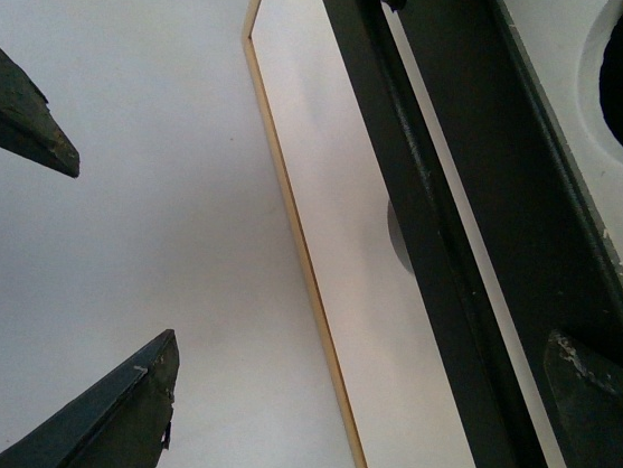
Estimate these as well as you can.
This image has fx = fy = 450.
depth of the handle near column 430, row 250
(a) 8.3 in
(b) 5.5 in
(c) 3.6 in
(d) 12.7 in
(c) 3.6 in
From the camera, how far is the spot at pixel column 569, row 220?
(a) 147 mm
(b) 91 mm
(b) 91 mm
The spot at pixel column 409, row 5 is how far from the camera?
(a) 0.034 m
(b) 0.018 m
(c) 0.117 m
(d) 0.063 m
(c) 0.117 m
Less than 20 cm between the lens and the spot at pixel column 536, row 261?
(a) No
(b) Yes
(b) Yes
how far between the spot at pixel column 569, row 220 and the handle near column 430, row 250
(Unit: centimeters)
3.0 cm
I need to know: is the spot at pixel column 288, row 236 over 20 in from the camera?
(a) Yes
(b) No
(b) No
